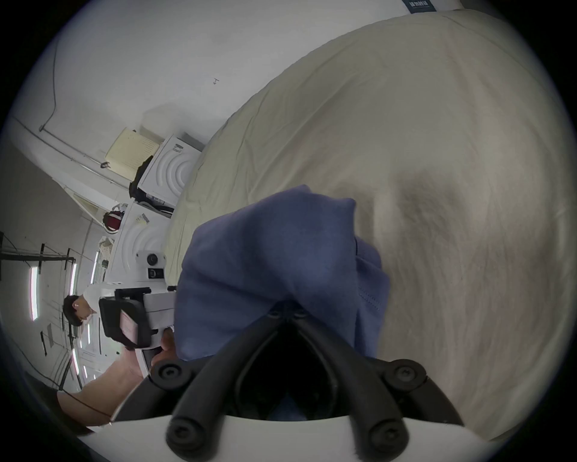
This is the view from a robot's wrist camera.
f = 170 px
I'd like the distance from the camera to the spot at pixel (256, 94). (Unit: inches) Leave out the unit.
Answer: 28.7
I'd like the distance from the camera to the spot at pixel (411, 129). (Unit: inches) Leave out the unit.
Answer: 3.7
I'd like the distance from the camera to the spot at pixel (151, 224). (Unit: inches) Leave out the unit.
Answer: 36.4
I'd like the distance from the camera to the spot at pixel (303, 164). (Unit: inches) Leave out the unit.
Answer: 6.7
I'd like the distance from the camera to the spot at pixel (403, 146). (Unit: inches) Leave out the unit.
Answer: 3.9
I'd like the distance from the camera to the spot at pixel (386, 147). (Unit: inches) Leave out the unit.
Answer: 4.3
